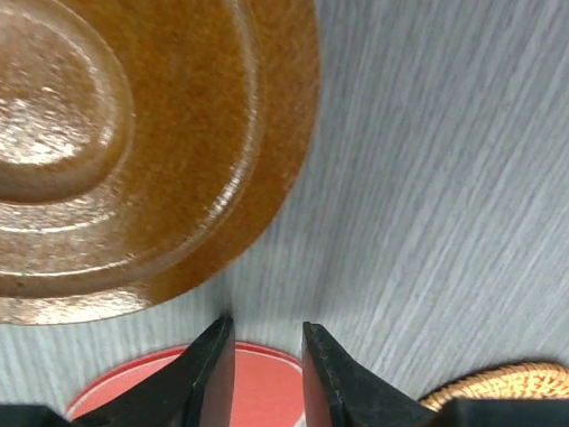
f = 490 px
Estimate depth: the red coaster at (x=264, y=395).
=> 17.6 cm.
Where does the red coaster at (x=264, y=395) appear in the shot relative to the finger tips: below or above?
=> Below.
